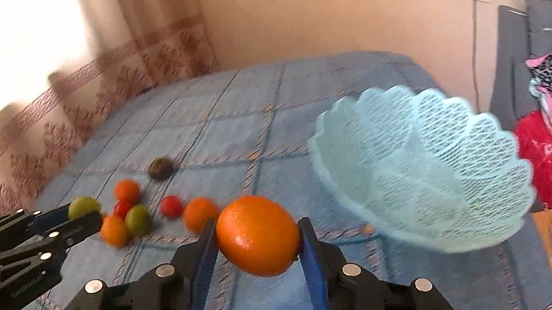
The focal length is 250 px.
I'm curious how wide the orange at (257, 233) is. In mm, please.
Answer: 39 mm
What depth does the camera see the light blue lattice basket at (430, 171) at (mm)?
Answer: 209 mm
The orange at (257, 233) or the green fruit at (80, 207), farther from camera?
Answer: the green fruit
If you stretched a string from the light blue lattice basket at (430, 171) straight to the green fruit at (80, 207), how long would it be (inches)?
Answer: 13.0 in
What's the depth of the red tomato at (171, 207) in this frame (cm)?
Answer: 26.5 cm
